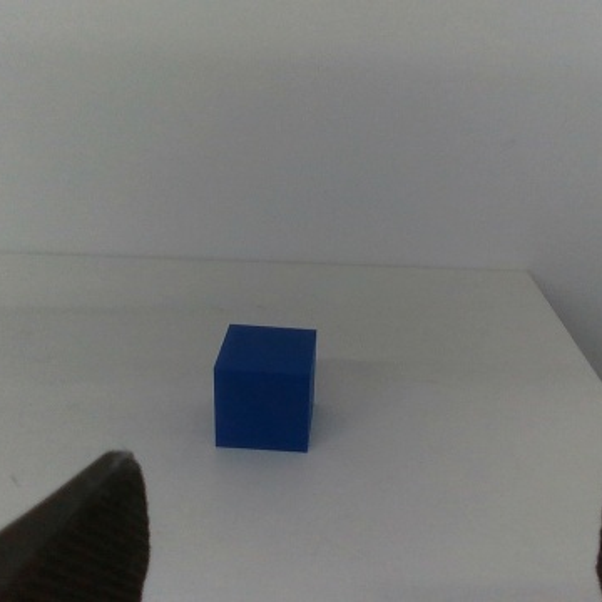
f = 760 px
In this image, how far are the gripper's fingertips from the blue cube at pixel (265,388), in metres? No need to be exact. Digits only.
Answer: 0.28
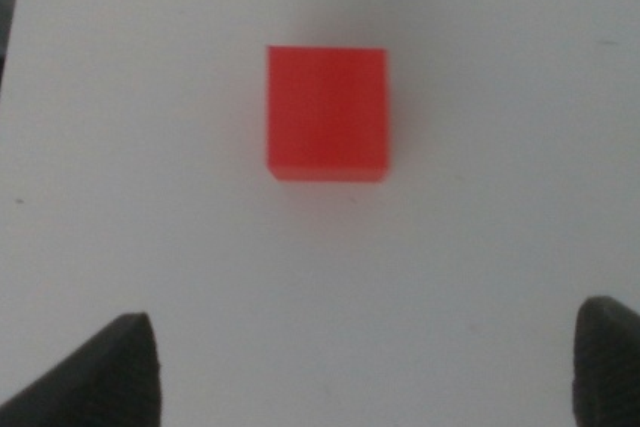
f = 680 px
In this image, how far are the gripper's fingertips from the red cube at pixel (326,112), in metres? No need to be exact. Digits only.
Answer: 0.17
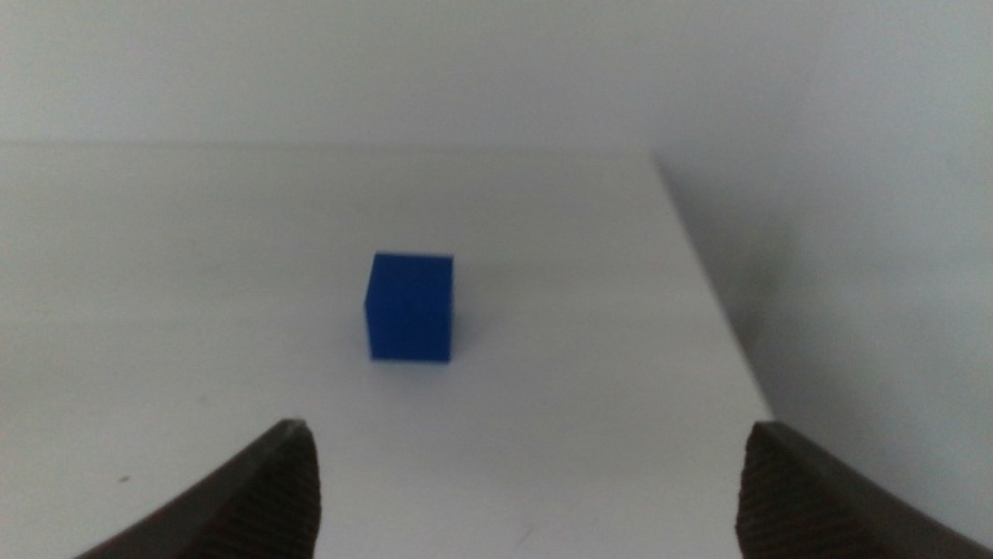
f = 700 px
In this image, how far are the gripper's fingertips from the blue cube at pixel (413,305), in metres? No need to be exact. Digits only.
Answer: 0.30
